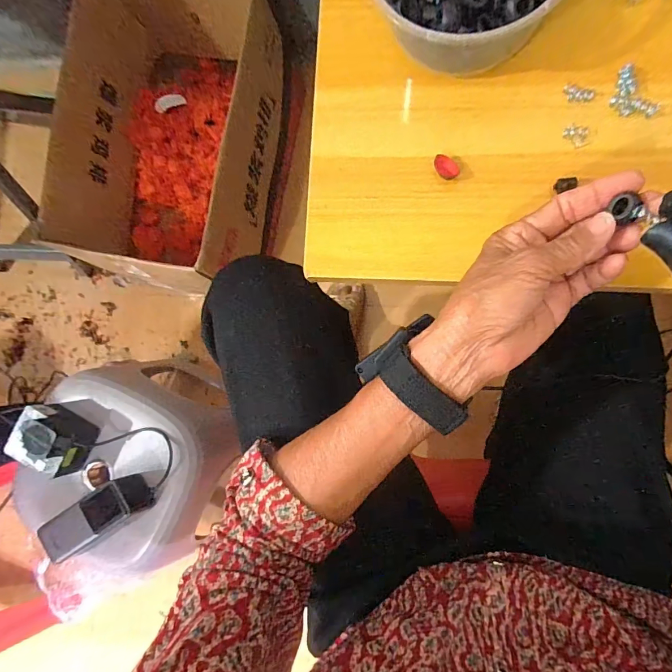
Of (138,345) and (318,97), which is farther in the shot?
(138,345)

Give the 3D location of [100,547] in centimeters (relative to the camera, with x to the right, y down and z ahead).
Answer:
(-31.4, 29.1, 53.2)

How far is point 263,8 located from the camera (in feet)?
2.467

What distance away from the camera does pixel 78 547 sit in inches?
20.02

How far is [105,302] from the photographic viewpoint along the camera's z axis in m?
0.981

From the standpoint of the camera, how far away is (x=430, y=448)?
760 millimetres

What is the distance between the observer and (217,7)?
2.754 ft

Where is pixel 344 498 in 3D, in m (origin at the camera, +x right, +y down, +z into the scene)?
(0.007, 0.118, 0.268)

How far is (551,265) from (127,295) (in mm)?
942

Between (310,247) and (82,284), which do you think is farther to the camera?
(82,284)

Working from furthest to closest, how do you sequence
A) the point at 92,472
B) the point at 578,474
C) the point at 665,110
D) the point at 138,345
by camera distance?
1. the point at 138,345
2. the point at 92,472
3. the point at 578,474
4. the point at 665,110

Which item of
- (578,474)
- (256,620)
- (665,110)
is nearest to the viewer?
(256,620)

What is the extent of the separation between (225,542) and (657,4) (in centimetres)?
49.0

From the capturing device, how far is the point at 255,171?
78.5 cm

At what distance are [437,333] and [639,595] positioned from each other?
1.044ft

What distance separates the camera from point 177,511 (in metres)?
0.546

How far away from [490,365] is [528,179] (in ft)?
0.498

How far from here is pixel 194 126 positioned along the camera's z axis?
0.841m

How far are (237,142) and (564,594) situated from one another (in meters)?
0.771

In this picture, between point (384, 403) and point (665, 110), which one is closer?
point (384, 403)

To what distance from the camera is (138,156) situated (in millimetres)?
915

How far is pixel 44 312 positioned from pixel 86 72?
0.505 metres

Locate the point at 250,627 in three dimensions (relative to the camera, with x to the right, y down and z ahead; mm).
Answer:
(-53, 186, 233)
